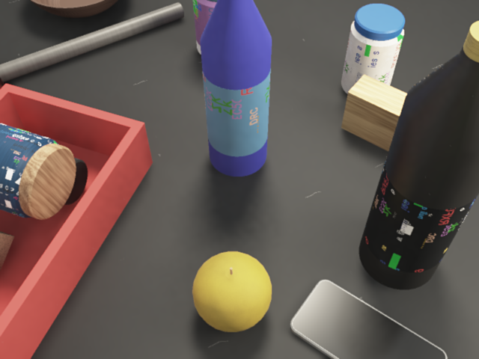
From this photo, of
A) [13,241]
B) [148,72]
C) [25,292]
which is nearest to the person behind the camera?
[25,292]

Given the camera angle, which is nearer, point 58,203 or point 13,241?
point 58,203

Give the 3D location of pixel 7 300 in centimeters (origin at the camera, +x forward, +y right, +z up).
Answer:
(60.3, -25.4, -13.2)

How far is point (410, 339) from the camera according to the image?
1.856 ft

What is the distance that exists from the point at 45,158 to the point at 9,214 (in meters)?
0.16

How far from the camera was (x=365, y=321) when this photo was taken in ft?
1.90

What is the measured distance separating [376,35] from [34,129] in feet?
1.54

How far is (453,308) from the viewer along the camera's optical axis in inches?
23.42

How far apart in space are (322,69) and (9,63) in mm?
465

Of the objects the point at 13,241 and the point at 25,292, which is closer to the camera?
the point at 25,292

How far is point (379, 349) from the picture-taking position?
55.9 cm

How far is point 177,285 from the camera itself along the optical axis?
61.5cm

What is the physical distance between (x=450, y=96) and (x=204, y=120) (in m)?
0.41

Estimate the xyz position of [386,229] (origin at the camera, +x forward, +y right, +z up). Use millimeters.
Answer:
(545, 145, -49)

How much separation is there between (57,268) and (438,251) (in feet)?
1.27

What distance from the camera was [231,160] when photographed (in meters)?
0.69

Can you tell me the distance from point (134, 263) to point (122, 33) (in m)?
0.41

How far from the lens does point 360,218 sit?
2.192 ft

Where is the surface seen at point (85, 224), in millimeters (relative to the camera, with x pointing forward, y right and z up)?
(597, -167, -48)

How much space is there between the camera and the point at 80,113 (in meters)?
0.68

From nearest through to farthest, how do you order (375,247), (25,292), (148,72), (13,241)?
1. (25,292)
2. (375,247)
3. (13,241)
4. (148,72)

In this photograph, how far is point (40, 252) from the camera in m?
0.64
